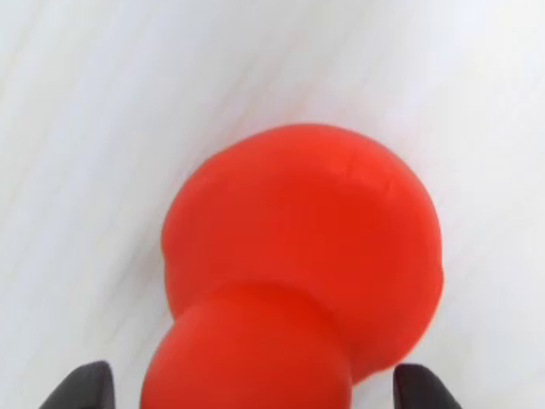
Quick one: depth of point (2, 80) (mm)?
128 mm

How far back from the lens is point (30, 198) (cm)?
13.1 cm

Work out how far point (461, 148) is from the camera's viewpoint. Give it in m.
0.118 m

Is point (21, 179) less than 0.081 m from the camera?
no

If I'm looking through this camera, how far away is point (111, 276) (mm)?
130 mm

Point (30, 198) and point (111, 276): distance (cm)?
2.6 cm

